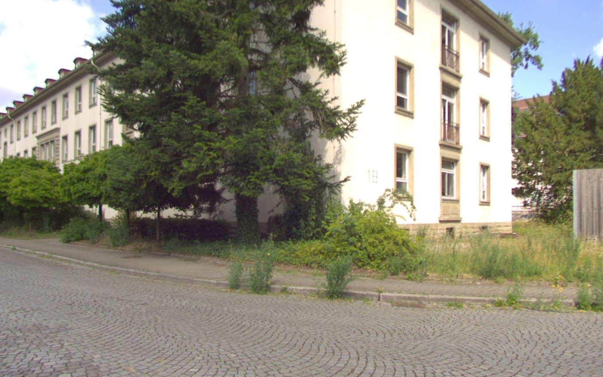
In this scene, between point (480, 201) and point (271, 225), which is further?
point (480, 201)

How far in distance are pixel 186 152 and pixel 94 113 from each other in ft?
76.5

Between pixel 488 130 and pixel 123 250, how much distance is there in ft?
65.9

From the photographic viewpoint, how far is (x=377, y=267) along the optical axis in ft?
34.7

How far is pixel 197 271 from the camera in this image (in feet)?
38.4

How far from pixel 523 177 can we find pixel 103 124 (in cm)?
2867

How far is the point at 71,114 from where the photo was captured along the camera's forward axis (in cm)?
3464

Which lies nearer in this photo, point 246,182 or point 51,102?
point 246,182

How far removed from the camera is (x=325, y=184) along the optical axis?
14.4 m

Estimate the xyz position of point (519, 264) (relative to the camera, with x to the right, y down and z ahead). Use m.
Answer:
(4.72, 1.61, 9.71)

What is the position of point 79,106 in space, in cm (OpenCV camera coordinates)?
(-1739, -626, 3368)

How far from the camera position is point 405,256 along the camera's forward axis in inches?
416

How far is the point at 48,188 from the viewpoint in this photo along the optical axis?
25.0 meters

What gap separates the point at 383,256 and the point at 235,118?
5036 millimetres

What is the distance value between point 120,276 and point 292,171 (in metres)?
5.40

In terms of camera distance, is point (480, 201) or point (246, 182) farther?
point (480, 201)

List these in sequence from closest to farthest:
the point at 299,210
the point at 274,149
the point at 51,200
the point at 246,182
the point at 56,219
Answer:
1. the point at 246,182
2. the point at 274,149
3. the point at 299,210
4. the point at 51,200
5. the point at 56,219

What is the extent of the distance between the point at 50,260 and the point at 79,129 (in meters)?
20.7

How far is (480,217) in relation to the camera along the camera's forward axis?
23.9 meters

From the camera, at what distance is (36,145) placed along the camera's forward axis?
40.3 metres

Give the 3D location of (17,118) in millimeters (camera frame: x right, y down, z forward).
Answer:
(-30550, -7354, 45888)

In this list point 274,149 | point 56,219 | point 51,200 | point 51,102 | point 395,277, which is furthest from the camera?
point 51,102

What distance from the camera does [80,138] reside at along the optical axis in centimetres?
3277
